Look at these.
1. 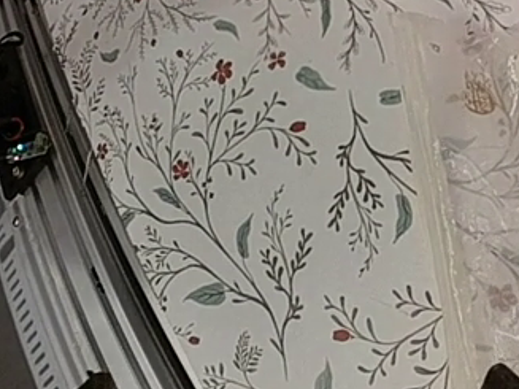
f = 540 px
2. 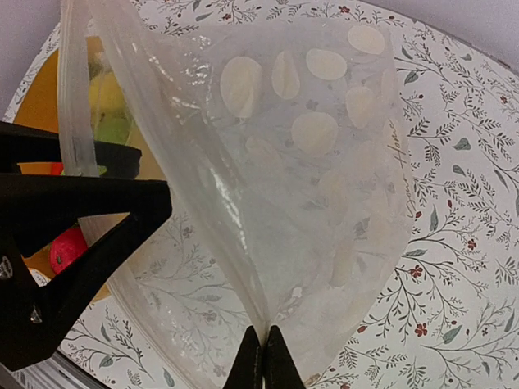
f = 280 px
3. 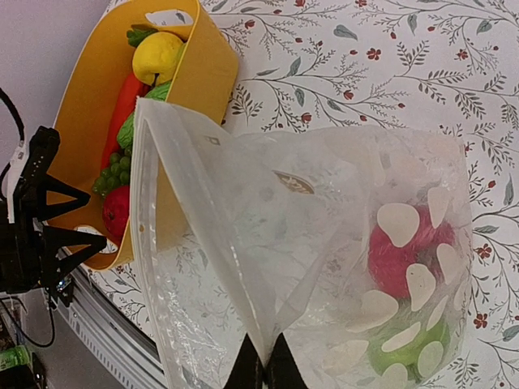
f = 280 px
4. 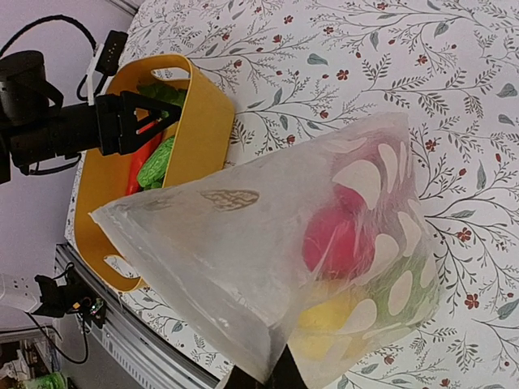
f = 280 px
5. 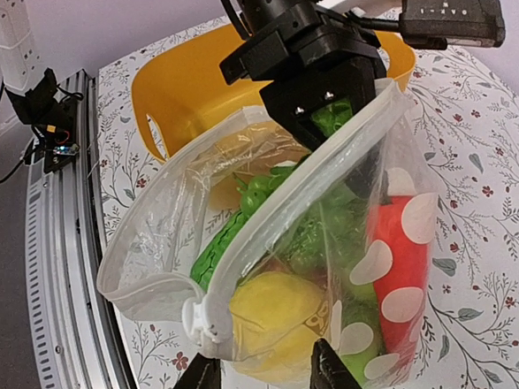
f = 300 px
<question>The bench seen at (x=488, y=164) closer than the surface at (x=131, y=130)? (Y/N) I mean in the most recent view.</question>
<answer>Y.</answer>
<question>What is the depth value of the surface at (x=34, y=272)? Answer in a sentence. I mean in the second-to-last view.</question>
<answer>Its depth is about 23.5 inches.</answer>
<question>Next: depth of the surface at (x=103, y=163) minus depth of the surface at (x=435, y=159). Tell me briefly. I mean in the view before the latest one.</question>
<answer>by 5.6 inches</answer>
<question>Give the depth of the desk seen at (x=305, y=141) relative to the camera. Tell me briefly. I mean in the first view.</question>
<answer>13.3 inches from the camera.</answer>
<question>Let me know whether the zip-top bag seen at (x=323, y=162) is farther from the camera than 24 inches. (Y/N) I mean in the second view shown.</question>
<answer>N.</answer>
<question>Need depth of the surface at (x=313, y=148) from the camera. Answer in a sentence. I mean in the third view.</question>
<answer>That's 10.9 inches.</answer>
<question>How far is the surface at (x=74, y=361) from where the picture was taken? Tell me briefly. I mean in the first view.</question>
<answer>Roughly 16.0 inches from the viewpoint.</answer>
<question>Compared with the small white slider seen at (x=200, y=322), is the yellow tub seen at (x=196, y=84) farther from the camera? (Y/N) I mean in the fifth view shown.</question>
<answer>Y.</answer>
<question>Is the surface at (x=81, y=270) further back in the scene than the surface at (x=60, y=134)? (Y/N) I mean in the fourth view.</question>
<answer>Y.</answer>
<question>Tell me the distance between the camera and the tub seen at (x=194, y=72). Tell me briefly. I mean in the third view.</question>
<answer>Roughly 9.3 inches from the viewpoint.</answer>
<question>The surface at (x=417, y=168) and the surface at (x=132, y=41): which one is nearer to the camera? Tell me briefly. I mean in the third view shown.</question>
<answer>Looks like the surface at (x=417, y=168).</answer>
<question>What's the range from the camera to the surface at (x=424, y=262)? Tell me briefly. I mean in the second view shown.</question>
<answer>Depth: 11.4 inches.</answer>
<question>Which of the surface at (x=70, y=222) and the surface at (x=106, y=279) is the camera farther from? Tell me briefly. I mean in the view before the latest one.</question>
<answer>The surface at (x=70, y=222), by depth.</answer>
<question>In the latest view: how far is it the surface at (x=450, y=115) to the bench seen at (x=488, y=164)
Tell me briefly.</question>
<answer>Estimated: 3.7 inches.</answer>
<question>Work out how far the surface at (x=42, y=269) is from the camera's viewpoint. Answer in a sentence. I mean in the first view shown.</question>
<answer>It's roughly 17.7 inches from the lens.</answer>
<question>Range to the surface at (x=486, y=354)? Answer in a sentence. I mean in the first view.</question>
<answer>It's 10.0 inches away.</answer>
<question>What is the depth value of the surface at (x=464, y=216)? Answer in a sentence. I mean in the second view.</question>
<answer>I'd estimate 11.5 inches.</answer>
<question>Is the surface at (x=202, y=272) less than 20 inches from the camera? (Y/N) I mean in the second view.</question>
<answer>Y.</answer>
